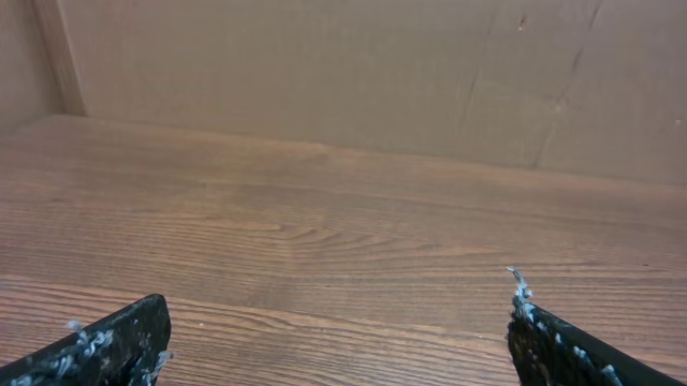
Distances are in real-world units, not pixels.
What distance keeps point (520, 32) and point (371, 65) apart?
226 millimetres

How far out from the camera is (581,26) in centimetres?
50.9

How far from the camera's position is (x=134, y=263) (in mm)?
333

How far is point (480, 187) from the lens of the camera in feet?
1.749

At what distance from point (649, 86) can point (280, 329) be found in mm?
653

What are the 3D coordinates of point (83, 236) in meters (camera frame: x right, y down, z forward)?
(-0.272, 0.045, 0.359)

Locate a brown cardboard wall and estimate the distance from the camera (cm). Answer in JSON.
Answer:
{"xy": [321, 74], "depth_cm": 56.9}

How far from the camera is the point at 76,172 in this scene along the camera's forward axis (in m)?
0.468

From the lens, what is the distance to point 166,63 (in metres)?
0.578

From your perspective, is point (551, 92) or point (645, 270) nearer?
point (645, 270)

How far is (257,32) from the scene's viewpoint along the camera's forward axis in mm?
545

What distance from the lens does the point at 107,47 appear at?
0.573 metres

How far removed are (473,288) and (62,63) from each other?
732 millimetres

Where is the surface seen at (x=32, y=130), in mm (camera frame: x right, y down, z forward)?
(-515, -104, 569)

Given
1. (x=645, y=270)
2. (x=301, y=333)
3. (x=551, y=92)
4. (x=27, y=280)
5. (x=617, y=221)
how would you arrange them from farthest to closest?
(x=551, y=92) > (x=617, y=221) > (x=645, y=270) > (x=27, y=280) > (x=301, y=333)

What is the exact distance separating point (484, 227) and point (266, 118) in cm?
39.9

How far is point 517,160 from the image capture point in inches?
24.30

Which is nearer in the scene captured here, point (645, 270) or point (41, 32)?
point (645, 270)
